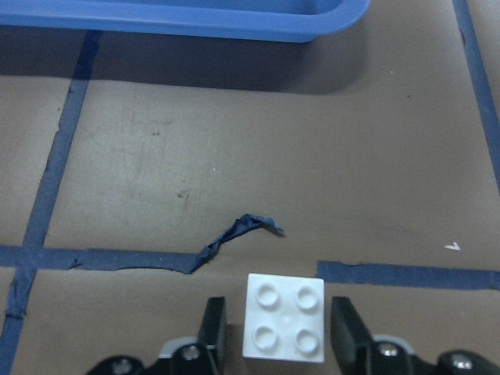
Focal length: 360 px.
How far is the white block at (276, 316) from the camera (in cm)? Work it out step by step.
True size ≈ 3.2 cm
Edges: (245, 315), (324, 320)
Size in pixels = √((324 - 245)² + (320 - 315)²) = 79 px
Depth = focal length × true size / size in pixels = 360 × 3.2 / 79 = 14.6 cm
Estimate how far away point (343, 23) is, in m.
0.191
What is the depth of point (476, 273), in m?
0.175
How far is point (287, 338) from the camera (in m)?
0.145
